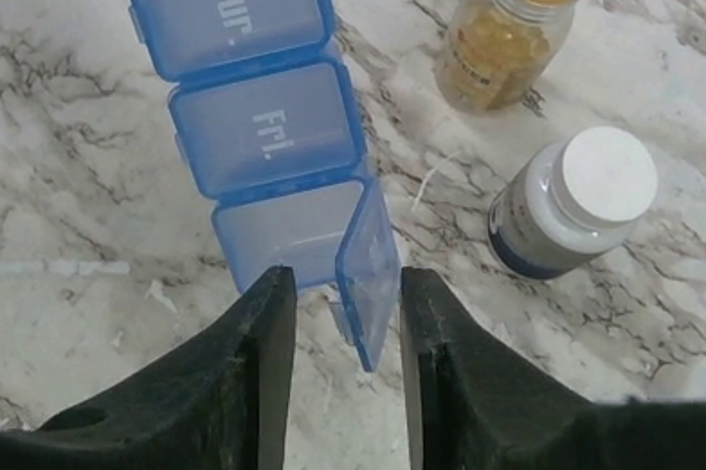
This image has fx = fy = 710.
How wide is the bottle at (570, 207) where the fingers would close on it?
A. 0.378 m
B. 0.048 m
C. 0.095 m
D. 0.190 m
B.
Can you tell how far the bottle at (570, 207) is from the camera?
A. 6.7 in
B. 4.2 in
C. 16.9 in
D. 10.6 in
D.
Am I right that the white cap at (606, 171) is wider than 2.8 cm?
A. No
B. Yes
B.
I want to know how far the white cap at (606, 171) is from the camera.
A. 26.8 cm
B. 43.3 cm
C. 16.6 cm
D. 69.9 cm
A.
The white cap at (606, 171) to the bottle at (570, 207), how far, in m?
0.019 m
